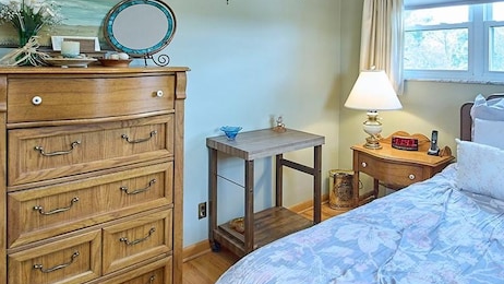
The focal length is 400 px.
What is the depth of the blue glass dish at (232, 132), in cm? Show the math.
Endpoints: (220, 129), (241, 129)
Real size ~ 15.0 cm
Apparent size = 241 - 220 = 21 px
Distance = focal length * real size / apparent size = 400 * 15.0 / 21 = 285.7 cm
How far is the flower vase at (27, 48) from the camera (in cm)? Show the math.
Endpoints: (32, 35), (32, 65)
Real size ~ 14.5 cm
Apparent size = 65 - 35 = 30 px
Distance = focal length * real size / apparent size = 400 * 14.5 / 30 = 193.3 cm
